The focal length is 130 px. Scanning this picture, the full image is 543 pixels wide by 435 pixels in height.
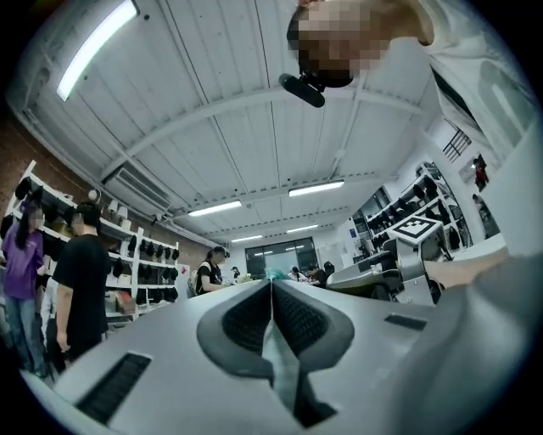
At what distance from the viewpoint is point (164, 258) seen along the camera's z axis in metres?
2.112

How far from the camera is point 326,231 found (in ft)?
17.479

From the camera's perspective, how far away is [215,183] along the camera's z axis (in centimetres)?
244.9

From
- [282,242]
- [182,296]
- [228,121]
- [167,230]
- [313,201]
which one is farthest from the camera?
[282,242]

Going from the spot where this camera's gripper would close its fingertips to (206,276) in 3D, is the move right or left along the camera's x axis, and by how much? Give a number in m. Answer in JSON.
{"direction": "left", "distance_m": 0.831}

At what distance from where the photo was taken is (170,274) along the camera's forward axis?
84.21 inches

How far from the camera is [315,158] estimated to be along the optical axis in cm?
226.0

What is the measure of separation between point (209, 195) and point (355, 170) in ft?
11.588

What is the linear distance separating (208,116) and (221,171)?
104.1 centimetres

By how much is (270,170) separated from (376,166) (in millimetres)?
2742

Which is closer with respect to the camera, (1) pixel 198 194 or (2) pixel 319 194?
(1) pixel 198 194

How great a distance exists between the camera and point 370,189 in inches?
139.56

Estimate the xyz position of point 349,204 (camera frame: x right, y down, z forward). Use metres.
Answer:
(3.020, -0.521, 4.444)

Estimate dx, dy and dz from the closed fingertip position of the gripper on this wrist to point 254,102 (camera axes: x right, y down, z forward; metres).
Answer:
(-0.178, -1.291, 0.984)

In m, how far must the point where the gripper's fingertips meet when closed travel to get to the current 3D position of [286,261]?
5.303

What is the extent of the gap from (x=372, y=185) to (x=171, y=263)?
5783 mm

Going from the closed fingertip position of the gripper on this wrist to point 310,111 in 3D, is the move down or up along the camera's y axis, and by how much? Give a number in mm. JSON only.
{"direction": "up", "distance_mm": 1515}

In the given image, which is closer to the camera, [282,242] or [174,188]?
[174,188]

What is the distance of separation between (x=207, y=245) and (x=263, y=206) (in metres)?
3.016

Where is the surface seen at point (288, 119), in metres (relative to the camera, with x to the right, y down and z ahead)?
(0.261, -1.369, 1.517)

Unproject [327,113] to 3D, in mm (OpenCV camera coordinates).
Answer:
(828, -1498, 1446)

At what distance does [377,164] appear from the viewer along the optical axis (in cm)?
250.8

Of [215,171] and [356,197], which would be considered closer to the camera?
[215,171]

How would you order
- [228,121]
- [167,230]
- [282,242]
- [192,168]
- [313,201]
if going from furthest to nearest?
[282,242], [313,201], [167,230], [192,168], [228,121]

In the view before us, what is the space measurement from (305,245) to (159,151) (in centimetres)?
536.3

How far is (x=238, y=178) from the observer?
2.471m

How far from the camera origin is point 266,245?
528.7 cm
